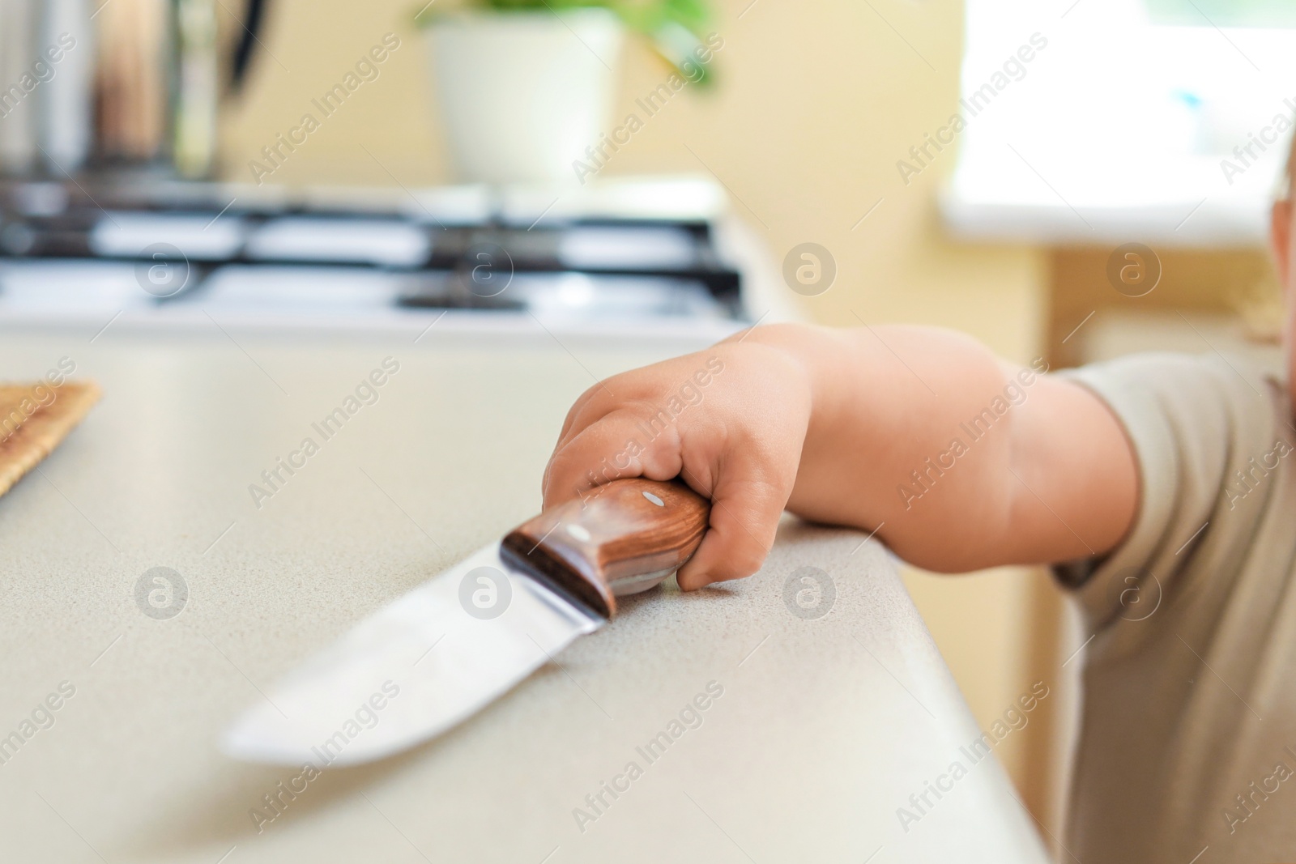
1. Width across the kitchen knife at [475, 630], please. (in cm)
I'd put it at 4.6 centimetres.
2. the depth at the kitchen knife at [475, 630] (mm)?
Approximately 595 millimetres.
